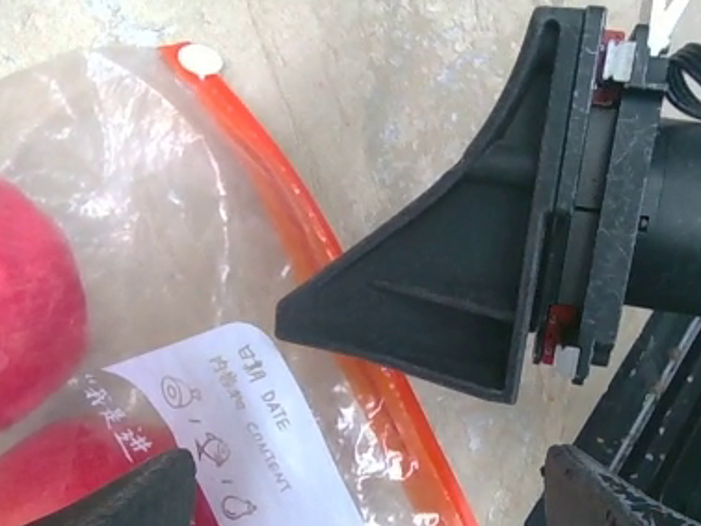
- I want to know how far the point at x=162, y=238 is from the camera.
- 272 millimeters.
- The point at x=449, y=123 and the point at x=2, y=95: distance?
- 175 millimeters.
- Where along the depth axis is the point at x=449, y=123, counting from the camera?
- 327 millimeters.
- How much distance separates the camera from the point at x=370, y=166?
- 309 millimeters.
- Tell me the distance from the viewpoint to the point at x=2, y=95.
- 262 millimeters.
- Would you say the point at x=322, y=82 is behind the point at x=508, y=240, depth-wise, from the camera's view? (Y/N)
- Y.
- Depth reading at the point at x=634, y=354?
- 342 millimeters.
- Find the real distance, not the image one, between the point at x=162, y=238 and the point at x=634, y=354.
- 225 millimeters.
